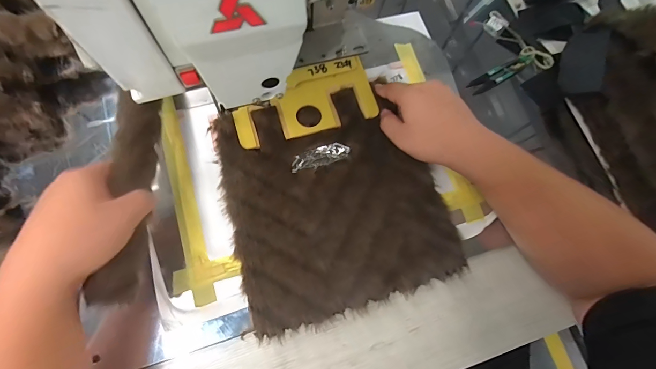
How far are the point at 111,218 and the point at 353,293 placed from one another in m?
0.244

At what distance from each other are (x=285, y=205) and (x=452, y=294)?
9.14 inches

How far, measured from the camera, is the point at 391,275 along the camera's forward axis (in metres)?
0.357

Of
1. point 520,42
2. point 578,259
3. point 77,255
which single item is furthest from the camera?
point 520,42

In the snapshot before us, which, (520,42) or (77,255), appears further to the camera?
(520,42)

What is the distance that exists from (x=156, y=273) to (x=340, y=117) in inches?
11.16

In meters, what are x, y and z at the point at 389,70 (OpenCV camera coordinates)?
(0.085, -0.159, 0.443)

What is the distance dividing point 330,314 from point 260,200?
0.148 meters

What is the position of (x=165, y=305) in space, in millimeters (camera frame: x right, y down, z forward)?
(-175, 130, 343)

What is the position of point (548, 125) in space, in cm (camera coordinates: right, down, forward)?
(36.5, -9.7, 52.9)

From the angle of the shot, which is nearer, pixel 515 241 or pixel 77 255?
pixel 77 255

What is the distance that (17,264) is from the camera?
0.232m

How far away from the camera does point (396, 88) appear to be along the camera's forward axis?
1.238 ft

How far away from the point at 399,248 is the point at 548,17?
502 millimetres

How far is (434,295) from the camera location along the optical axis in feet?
1.263

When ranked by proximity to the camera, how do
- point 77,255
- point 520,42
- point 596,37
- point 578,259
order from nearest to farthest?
1. point 77,255
2. point 578,259
3. point 596,37
4. point 520,42

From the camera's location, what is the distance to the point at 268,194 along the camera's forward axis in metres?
0.372

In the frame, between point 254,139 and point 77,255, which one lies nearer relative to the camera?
point 77,255

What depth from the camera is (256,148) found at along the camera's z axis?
39.3cm

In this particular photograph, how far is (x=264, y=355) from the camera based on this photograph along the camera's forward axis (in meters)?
0.353

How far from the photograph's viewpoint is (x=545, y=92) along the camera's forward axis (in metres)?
0.499

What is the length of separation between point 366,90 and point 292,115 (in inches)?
4.12

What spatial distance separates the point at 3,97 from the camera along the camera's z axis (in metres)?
0.345
